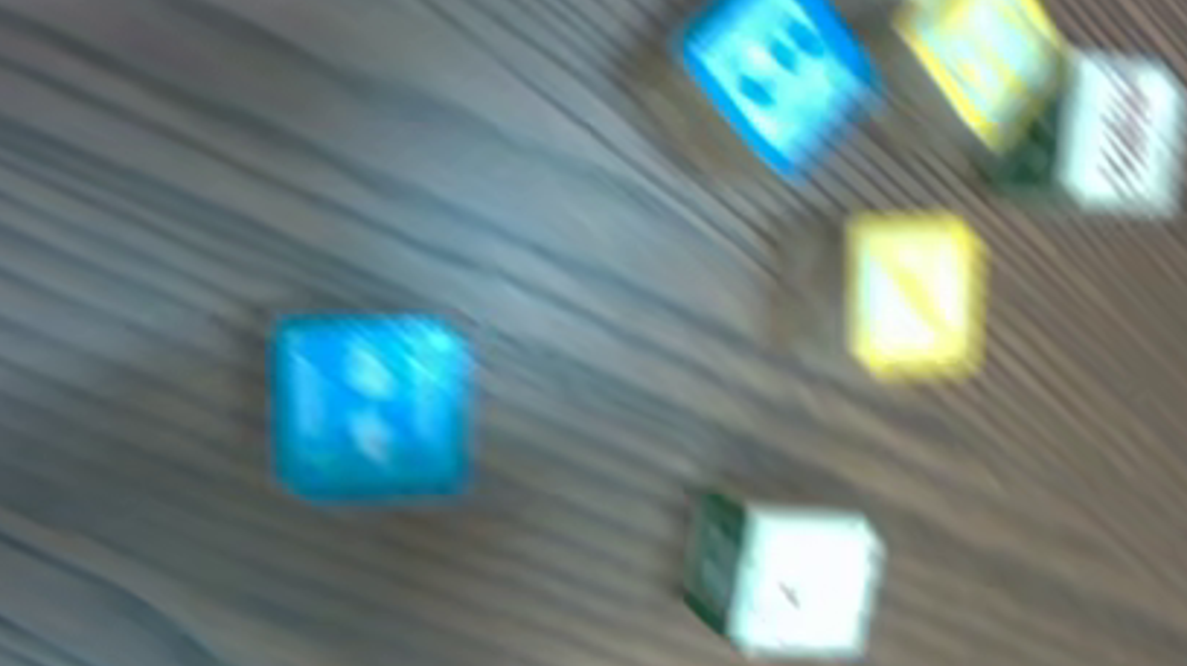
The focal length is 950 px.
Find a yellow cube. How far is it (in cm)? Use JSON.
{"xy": [914, 292], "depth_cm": 20.2}
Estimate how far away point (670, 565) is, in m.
0.228
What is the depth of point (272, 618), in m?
0.195
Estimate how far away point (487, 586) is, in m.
0.211
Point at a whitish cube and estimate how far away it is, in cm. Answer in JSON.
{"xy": [792, 577], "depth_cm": 20.6}
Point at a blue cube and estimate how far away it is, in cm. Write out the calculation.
Location: (373, 399)
Edges: (269, 408), (469, 408)
Size in pixels = 469 - 269 = 200 px
True size ≈ 3.4 cm
Distance = focal length * true size / size in pixels = 950 * 3.4 / 200 = 16.1 cm
